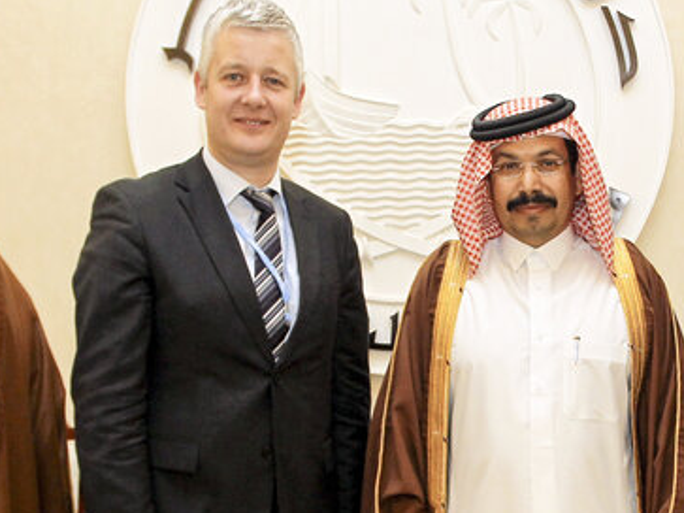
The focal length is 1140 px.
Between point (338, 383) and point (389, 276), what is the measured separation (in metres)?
1.19

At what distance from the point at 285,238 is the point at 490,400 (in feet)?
1.75

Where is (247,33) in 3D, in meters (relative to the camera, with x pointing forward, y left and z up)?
(2.30, 0.19, 0.45)

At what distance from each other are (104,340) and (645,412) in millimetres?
1091

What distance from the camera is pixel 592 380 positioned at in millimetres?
2277

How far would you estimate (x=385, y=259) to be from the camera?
3.58 m

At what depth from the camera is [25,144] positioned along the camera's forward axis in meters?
3.63

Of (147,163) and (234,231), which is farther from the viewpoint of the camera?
(147,163)

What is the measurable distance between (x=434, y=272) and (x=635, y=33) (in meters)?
1.50

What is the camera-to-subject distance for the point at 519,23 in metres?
3.58

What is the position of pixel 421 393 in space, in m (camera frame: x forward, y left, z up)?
(2.34, -0.16, -0.28)

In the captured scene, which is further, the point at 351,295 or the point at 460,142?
the point at 460,142

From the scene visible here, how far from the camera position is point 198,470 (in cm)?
217

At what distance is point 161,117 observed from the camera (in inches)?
141

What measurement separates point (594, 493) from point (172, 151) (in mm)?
1857

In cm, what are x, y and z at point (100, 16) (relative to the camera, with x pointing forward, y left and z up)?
(361, 76, 76)

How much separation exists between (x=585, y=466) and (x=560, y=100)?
0.75 m

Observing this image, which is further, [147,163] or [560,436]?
[147,163]

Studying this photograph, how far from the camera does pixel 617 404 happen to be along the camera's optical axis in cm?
229

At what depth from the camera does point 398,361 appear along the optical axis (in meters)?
2.35

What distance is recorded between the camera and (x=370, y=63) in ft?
11.8
